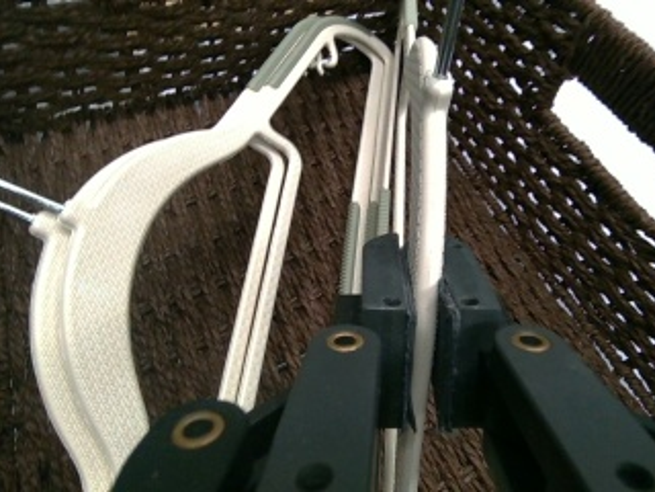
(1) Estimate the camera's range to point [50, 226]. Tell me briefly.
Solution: Maybe 13.7 cm.
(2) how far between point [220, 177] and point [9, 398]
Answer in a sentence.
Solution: It's about 13.9 cm.
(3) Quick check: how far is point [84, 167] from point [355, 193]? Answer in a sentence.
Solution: That's roughly 14.8 cm.
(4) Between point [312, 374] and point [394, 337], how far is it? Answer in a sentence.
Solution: The distance is about 2.0 cm.
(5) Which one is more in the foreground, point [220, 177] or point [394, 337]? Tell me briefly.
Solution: Should be point [394, 337].
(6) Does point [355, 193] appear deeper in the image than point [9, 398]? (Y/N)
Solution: Y
